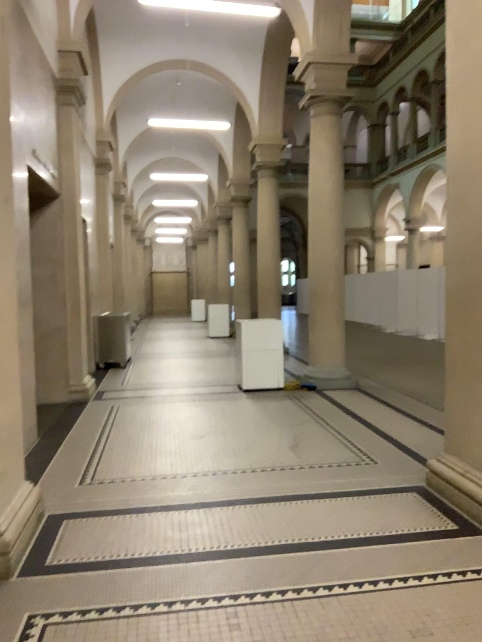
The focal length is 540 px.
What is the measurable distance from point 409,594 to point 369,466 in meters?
1.76

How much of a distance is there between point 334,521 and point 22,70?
11.8ft

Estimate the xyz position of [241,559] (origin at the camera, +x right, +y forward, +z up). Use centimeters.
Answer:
(-1, 294, -131)

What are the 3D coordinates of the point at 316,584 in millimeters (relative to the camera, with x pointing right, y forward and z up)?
(368, 2670, -1313)

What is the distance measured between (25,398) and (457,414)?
9.48 feet

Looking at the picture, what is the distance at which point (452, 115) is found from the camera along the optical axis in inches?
143

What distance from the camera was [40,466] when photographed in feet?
14.6

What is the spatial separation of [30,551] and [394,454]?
2947 mm

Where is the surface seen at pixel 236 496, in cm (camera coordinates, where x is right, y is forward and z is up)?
(-4, 382, -126)

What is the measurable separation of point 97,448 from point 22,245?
2.29 meters

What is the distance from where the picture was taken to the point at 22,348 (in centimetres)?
338

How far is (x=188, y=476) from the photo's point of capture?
424 centimetres

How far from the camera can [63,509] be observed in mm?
3662

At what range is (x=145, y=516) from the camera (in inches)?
139

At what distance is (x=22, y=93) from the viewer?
3.64 m

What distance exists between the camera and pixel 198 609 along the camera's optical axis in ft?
8.17

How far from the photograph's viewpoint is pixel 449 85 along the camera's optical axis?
361cm

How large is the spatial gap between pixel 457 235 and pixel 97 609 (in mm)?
3037
